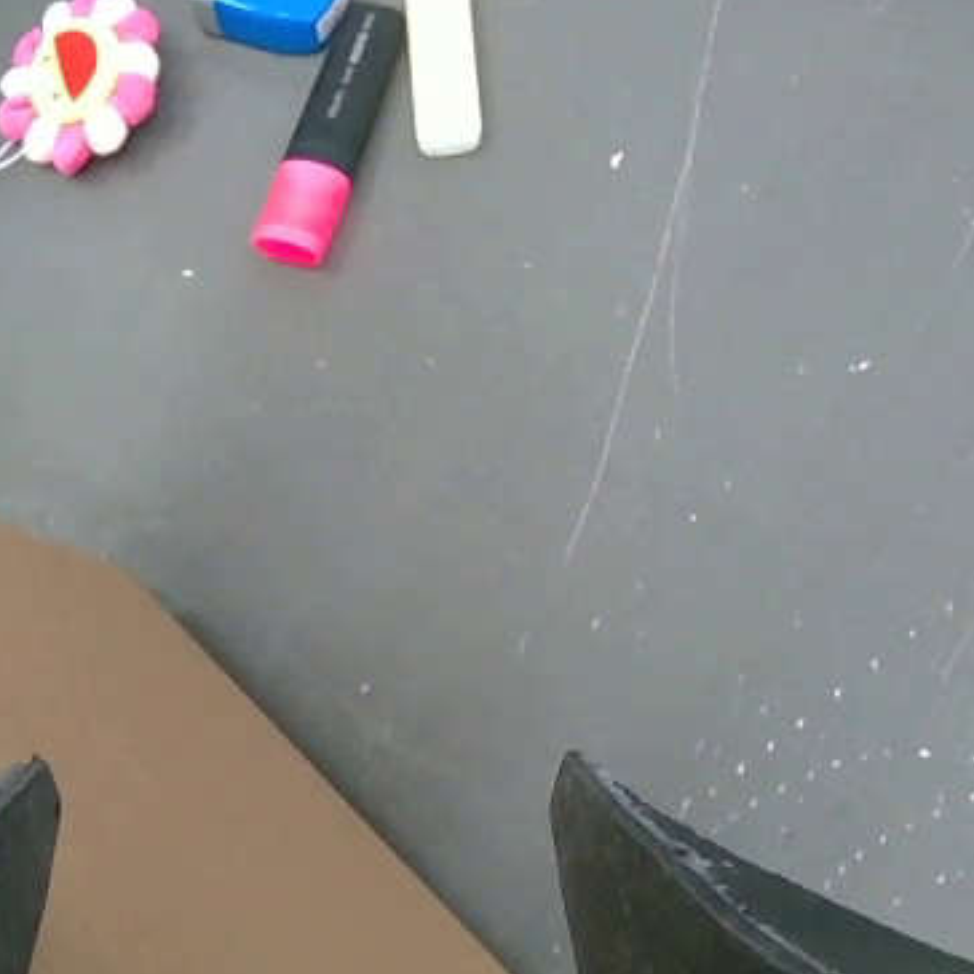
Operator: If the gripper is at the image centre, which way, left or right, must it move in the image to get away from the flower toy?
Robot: right
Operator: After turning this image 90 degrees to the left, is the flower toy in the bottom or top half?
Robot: bottom
